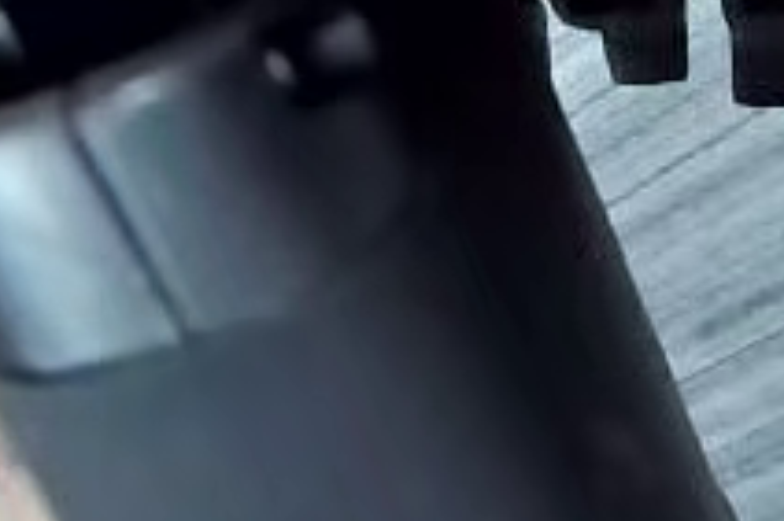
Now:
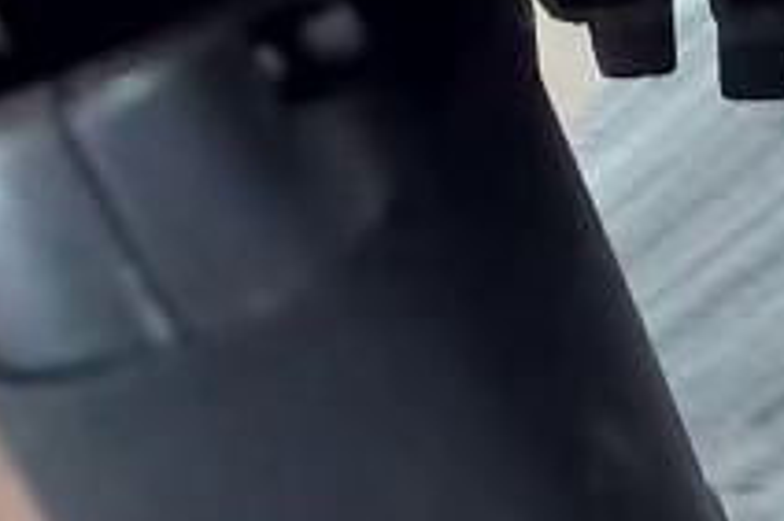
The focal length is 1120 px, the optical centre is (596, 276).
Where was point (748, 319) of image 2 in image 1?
[703, 227]
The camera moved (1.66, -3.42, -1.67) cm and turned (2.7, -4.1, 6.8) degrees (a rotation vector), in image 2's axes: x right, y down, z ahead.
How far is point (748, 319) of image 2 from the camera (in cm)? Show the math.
In image 1: (703, 227)
Lens distortion: small
Without the rotation = (703, 227) rotated by (-2.7, 4.1, -6.8) degrees = (781, 262)
Disparity in y = 262 - 319 = -57 px
Pixels from centre = 262 - 276 = -14 px
Depth = (focal length * move down - pixels from centre * move ahead) / disparity = (1120 * (-3.42) - (-14) * (-1.67)) / (-57) = (-3830.4 - 23.38) / (-57) = -3853.78 / (-57) = 67.6 cm
